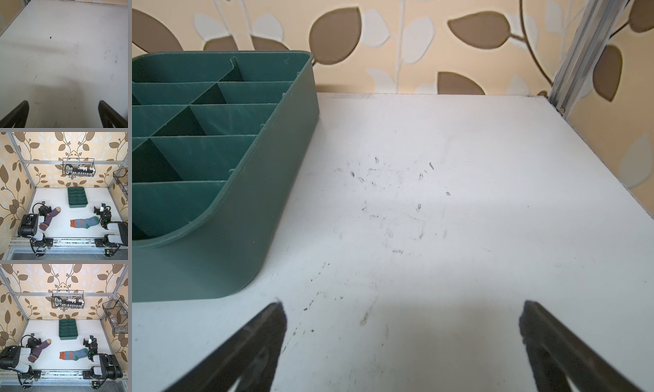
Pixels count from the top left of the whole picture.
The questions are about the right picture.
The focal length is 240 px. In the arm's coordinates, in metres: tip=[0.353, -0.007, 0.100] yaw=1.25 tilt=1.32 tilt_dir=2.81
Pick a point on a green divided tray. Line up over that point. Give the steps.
Green divided tray: pixel (201, 261)
Spot straight below the gripper: (395, 377)
Error right in the picture: about -0.125 m
Error up in the picture: about 0.046 m
Picture right, in the arm's axes = (cos(yaw), sin(yaw)) = (cos(1.25), sin(1.25)) = (0.315, 0.949)
Picture up, in the arm's axes = (-sin(yaw), cos(yaw)) = (-0.949, 0.315)
Move = error right * picture right + error up * picture up = -0.125 * (0.315, 0.949) + 0.046 * (-0.949, 0.315) = (-0.083, -0.104) m
Goal = tip + move = (0.353, -0.007) + (-0.083, -0.104) = (0.270, -0.111) m
Length of the move = sqrt((-0.083)^2 + (-0.104)^2) = 0.133 m
Lined up before the move (within 0.02 m)? 0.133 >= 0.02, so no
